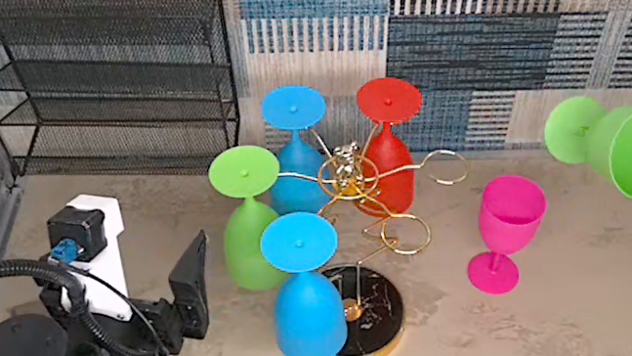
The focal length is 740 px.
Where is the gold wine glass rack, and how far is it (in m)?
(374, 309), 1.019 m
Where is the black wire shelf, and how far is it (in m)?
(144, 46), 1.101 m
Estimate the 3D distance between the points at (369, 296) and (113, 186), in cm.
46.6
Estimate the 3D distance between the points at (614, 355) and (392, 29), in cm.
55.5
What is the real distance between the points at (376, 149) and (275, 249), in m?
0.24
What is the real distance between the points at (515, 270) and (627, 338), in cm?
17.9
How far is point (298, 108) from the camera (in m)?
0.86
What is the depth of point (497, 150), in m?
1.26
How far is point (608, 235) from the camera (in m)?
1.13
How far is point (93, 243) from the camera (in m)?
0.50
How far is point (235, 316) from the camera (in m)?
1.05
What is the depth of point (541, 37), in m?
1.11
